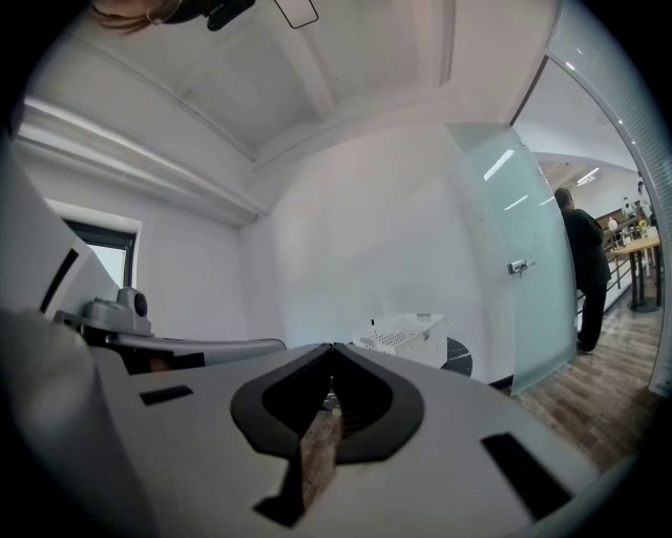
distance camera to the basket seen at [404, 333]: 0.77 m
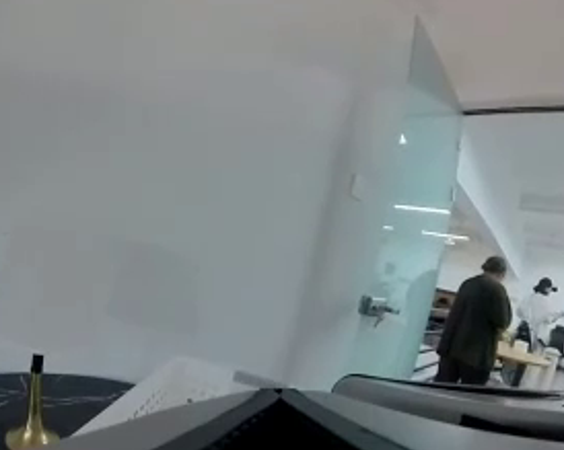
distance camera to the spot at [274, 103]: 0.91 m
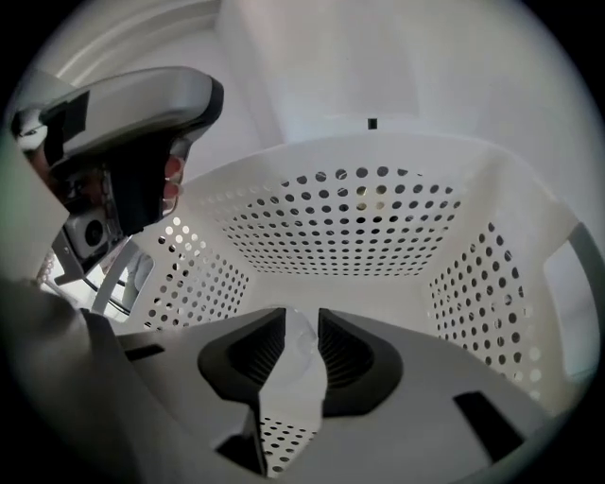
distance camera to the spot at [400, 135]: 0.08 m
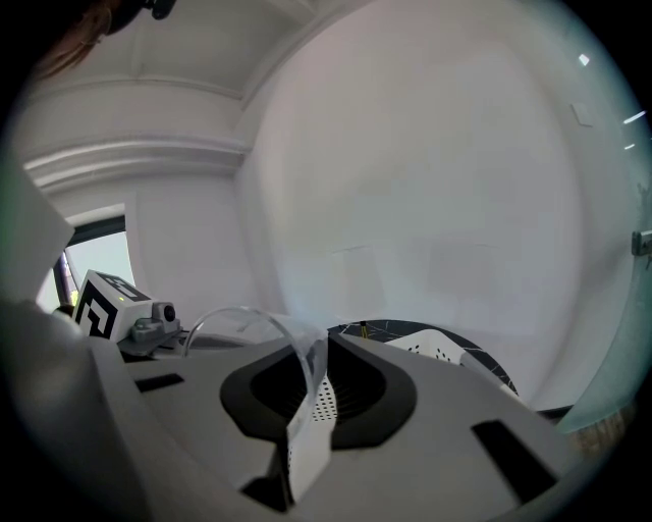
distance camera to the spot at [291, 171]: 0.84 m
